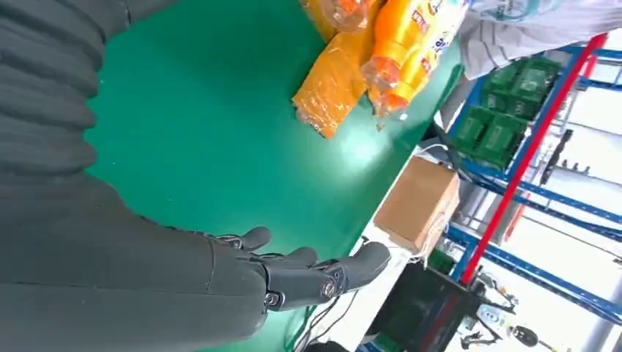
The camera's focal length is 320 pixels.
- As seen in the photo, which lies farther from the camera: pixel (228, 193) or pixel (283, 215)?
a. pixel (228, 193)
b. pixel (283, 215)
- b
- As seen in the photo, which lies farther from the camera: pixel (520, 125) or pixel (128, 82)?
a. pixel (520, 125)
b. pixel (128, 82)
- a
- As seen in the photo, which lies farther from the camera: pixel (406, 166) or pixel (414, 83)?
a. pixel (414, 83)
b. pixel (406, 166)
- b
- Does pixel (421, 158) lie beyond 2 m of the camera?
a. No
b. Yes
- a
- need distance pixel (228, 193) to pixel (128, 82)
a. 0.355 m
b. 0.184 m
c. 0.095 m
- b
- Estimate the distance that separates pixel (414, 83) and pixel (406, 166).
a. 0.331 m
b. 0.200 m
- a
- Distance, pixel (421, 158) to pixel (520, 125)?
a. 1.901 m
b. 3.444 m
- a
